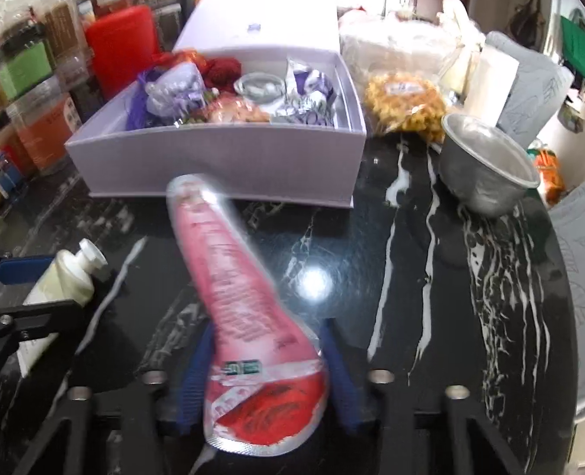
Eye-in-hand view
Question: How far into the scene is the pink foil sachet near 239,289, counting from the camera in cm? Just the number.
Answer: 11.7

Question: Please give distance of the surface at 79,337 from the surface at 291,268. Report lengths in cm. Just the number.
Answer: 13.8

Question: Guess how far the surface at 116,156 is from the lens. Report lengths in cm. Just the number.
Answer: 15.5

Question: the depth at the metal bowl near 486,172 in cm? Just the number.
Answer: 14.6

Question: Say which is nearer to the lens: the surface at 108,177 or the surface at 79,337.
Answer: surface at 79,337

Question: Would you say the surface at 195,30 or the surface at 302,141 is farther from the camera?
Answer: surface at 195,30

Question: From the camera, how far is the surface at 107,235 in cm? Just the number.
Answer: 16.1

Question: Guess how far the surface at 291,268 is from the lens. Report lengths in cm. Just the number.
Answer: 15.0

